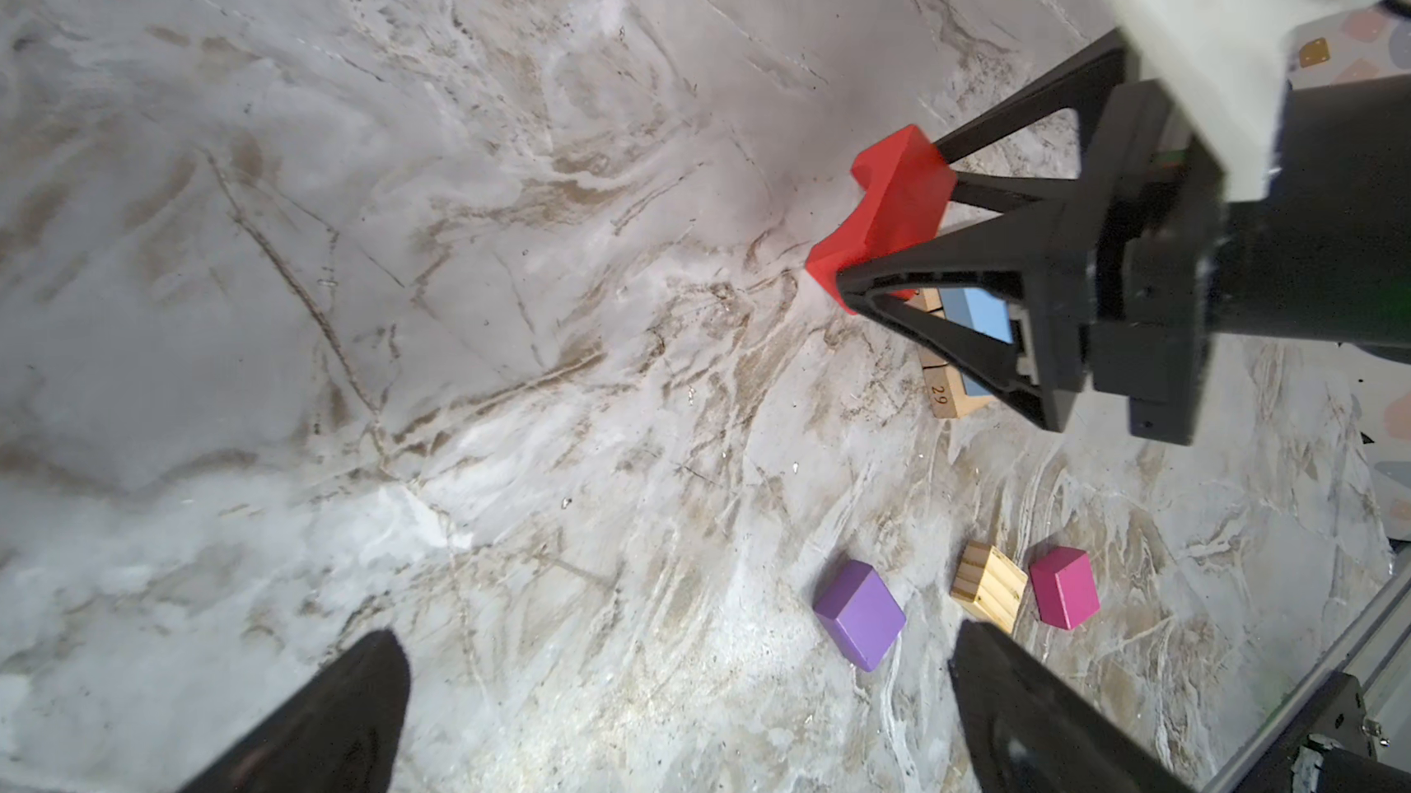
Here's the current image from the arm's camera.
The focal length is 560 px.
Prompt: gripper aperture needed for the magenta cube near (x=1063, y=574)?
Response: Roughly 34 millimeters.

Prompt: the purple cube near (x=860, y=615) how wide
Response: Just about 35 millimeters.

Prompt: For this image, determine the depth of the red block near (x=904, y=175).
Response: It's 208 millimeters away.

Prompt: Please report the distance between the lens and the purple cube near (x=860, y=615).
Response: Looks like 241 millimeters.

